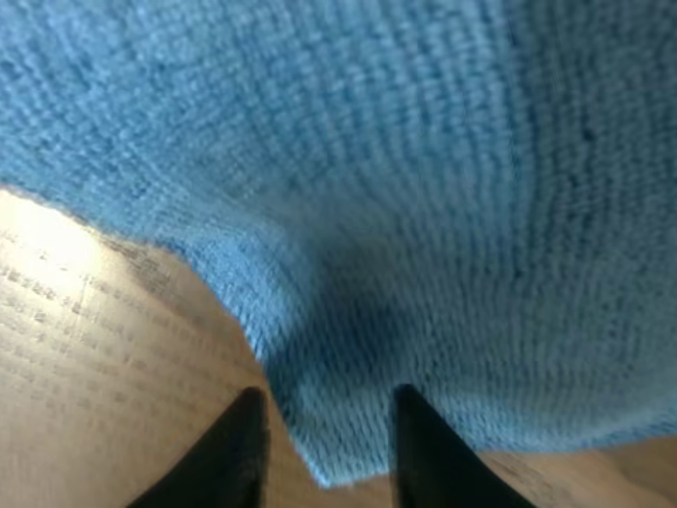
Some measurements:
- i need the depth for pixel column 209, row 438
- Roughly 2.8 inches.
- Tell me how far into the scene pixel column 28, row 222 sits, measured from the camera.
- Around 3.4 inches.
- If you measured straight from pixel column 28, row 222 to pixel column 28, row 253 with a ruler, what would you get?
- Roughly 0.3 inches in a straight line.
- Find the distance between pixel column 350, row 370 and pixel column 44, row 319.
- Close to 2.6 inches.
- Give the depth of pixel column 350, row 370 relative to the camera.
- Roughly 3.8 inches from the viewpoint.
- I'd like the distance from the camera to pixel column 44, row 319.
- 3.7 inches.
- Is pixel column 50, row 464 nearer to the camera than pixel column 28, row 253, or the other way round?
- Pixel column 28, row 253 is nearer.
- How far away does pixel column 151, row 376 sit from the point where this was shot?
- Estimated at 4.0 inches.
